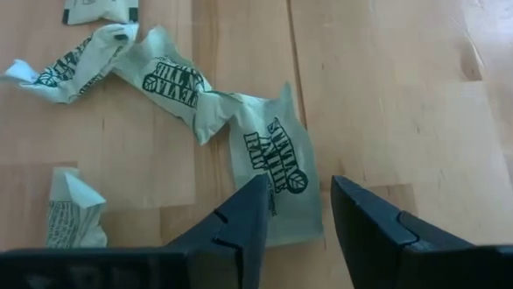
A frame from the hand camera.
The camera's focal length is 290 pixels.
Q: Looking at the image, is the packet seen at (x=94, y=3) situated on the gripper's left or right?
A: left
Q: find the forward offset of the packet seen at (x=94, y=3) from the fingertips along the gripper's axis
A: 34 mm
